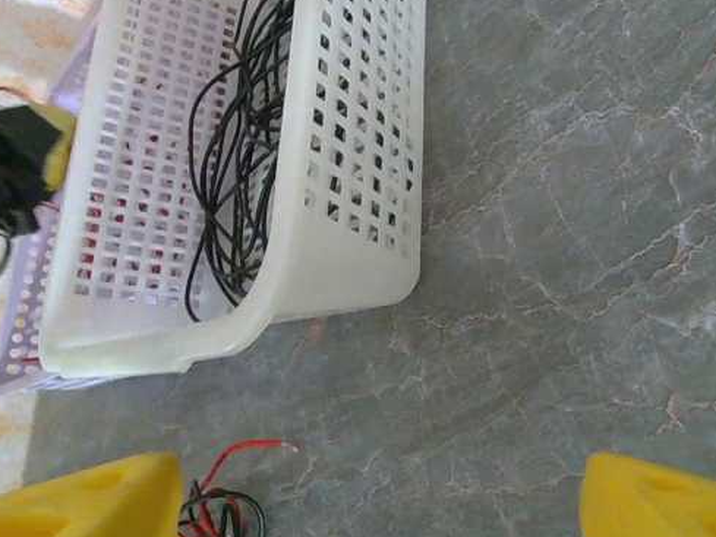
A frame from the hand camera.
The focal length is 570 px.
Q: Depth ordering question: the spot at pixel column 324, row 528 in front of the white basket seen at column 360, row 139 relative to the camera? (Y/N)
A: N
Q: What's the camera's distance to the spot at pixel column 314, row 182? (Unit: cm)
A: Close to 19.3 centimetres.
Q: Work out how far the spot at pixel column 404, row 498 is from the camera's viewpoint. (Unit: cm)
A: 25.2 centimetres.
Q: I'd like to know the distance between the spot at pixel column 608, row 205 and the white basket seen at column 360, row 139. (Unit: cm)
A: Around 9.7 centimetres.
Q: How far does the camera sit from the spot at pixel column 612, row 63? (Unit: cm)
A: Maybe 22.0 centimetres.
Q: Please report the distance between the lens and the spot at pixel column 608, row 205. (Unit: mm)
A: I'd say 209 millimetres.
